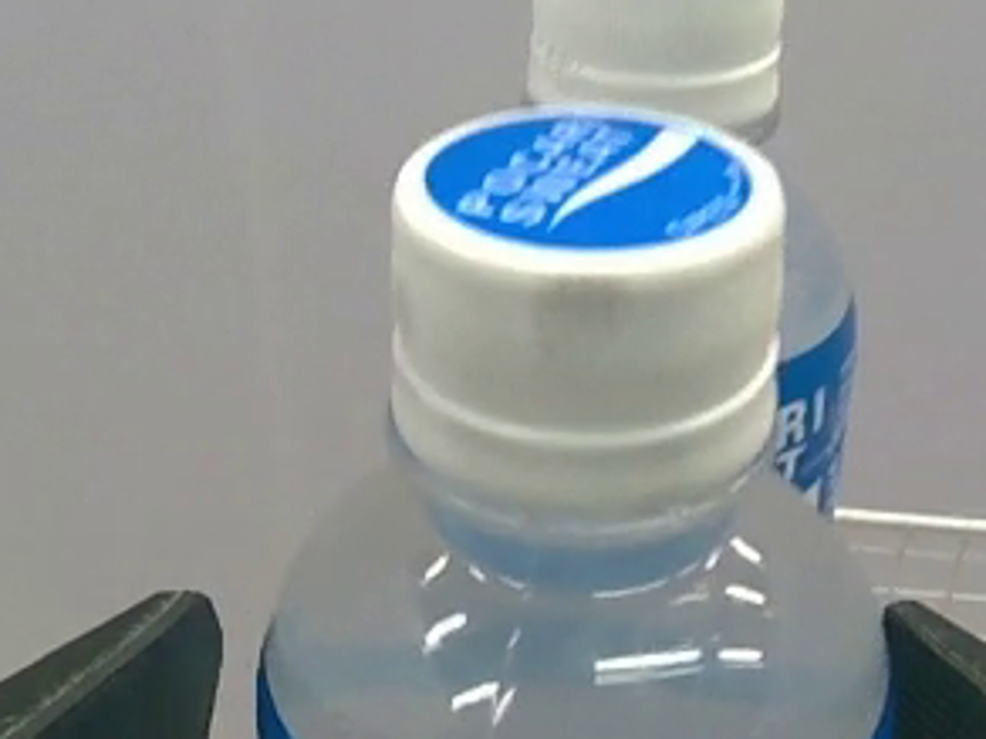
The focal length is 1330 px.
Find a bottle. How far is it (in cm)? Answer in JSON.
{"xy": [579, 669], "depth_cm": 11.3}
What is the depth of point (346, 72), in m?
0.443
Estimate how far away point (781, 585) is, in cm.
12.4
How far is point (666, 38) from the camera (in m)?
0.152
